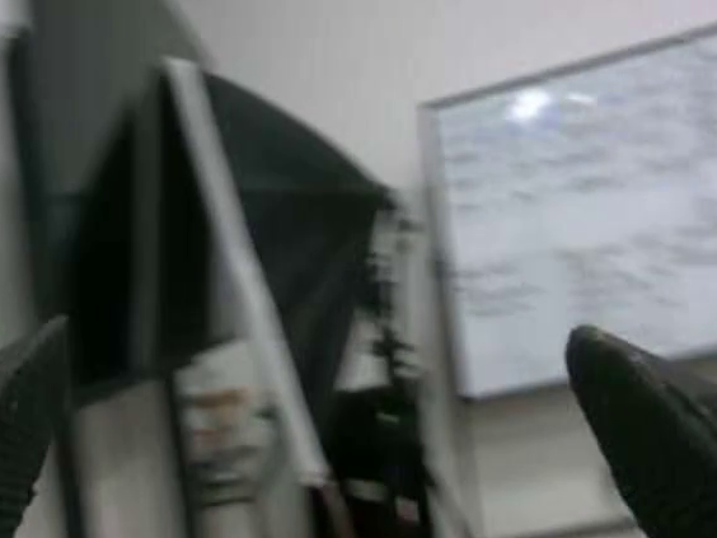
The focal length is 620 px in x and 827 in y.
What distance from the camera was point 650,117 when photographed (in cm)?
240.0

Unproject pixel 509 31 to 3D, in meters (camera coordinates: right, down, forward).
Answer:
(0.566, -0.686, 2.525)

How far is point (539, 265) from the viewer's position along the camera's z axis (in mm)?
2413

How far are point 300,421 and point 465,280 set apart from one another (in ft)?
4.352

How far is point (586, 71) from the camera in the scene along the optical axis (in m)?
2.406

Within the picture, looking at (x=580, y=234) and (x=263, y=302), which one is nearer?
(x=263, y=302)

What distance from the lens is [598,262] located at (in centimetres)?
241.1

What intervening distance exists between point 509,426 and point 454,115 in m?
0.979

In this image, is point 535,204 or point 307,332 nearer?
point 307,332

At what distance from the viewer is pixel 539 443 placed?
2639mm

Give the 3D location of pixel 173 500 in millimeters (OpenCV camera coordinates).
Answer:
(-423, 397, 1346)

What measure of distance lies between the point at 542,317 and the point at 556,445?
481 millimetres

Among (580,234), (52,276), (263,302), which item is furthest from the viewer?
(580,234)

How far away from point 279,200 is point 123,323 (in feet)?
1.335

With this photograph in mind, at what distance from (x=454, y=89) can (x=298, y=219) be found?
143.4 centimetres

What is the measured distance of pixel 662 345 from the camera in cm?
243.9

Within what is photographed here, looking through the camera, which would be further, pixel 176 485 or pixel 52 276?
pixel 176 485

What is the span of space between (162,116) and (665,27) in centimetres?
207.5

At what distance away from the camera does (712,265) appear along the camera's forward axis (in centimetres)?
241.6

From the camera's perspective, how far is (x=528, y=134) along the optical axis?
2.411 metres

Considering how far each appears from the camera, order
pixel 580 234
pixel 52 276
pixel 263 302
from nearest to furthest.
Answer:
1. pixel 52 276
2. pixel 263 302
3. pixel 580 234

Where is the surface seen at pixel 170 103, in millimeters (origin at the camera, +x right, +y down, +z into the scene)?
(-358, -237, 1147)

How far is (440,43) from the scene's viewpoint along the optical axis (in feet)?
8.328
